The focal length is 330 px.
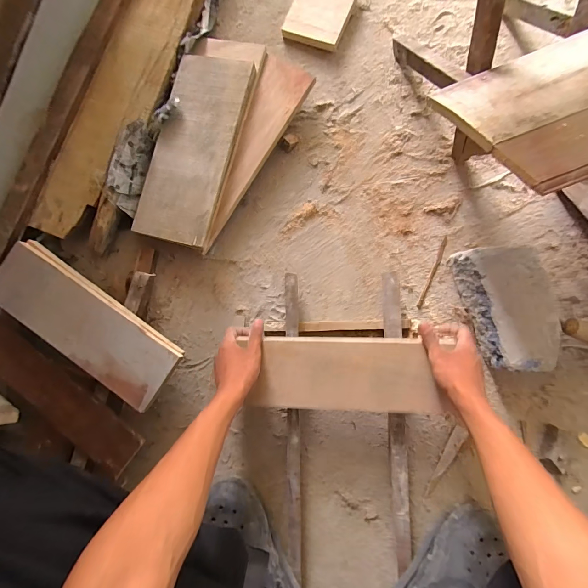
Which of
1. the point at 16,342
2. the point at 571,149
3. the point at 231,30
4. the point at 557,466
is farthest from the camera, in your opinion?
the point at 231,30

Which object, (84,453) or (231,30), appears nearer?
(84,453)

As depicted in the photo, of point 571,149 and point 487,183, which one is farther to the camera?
point 487,183

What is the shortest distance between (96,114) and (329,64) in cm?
45.4

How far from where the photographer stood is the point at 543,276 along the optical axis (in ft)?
1.683

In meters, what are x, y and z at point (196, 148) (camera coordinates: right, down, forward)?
(-0.177, -0.265, 0.597)

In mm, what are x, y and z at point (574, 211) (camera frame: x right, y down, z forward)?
(489, -144, 572)

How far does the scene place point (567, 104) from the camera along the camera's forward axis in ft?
1.255

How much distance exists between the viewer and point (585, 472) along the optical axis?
0.549 metres

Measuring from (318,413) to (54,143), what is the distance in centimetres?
70.2

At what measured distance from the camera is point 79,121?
2.022ft

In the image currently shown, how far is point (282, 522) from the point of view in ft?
1.907

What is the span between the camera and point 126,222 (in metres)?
0.626

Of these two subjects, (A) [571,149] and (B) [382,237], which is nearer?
(A) [571,149]

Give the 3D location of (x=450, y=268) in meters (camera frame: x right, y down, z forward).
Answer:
(0.283, -0.045, 0.594)

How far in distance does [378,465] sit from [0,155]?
2.952 feet

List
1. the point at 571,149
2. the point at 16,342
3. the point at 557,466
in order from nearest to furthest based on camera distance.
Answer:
the point at 571,149 → the point at 557,466 → the point at 16,342

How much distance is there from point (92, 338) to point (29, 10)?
651 millimetres

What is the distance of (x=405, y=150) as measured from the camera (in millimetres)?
615

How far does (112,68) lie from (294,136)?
0.365m

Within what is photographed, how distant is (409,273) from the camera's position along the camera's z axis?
0.598 metres

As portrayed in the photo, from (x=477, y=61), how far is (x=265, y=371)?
21.87 inches

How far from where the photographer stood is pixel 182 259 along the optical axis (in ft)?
2.075
